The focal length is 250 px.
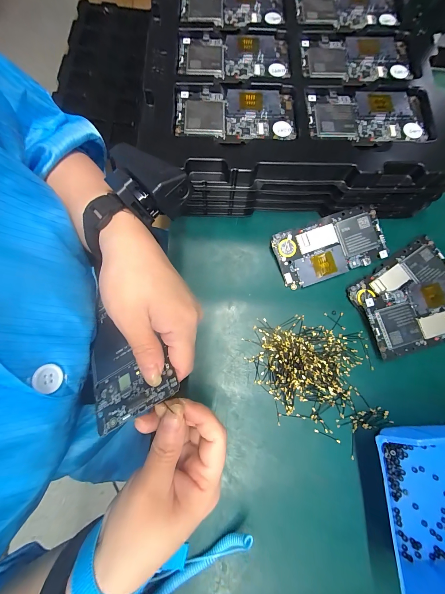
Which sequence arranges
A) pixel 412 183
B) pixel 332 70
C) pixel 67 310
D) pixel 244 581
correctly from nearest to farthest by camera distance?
1. pixel 67 310
2. pixel 244 581
3. pixel 412 183
4. pixel 332 70

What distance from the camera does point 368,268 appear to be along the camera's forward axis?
0.284m

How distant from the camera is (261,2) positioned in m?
0.305

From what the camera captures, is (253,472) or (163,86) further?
(163,86)

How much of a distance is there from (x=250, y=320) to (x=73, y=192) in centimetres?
20.4

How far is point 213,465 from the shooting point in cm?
15.8

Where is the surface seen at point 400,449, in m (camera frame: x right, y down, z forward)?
(0.173, 0.148, 0.240)

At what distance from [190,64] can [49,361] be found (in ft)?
1.106

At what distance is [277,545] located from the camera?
0.222 metres

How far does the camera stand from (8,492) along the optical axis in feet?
0.499

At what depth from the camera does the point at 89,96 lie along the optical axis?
1.070 feet

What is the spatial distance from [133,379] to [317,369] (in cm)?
18.0

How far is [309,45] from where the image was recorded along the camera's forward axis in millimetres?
294

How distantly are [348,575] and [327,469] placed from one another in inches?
3.23

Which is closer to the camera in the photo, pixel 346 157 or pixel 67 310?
pixel 67 310

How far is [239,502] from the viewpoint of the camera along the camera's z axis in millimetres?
226

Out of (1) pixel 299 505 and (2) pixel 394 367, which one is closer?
(1) pixel 299 505

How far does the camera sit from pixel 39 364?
0.543 ft

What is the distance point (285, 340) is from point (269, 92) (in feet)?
0.889

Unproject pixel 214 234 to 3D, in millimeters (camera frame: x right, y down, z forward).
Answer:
(-9, -75, 296)

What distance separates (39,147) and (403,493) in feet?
1.466

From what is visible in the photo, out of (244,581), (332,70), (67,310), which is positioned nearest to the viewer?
(67,310)

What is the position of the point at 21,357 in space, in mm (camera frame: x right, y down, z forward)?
(-127, 38, 155)
